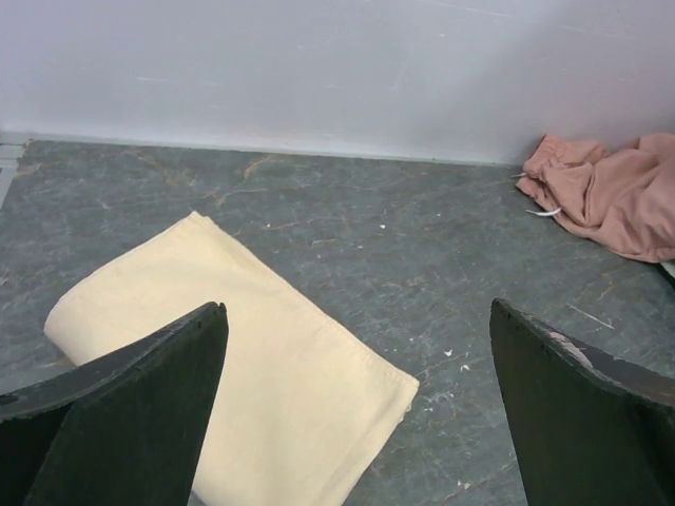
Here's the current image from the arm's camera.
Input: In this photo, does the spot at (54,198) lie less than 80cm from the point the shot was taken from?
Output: Yes
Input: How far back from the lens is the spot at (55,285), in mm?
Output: 492mm
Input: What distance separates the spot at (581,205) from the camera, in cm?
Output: 71cm
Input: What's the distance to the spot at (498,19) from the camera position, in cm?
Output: 62cm
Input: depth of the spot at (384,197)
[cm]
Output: 68cm
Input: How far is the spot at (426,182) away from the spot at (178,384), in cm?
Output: 65cm
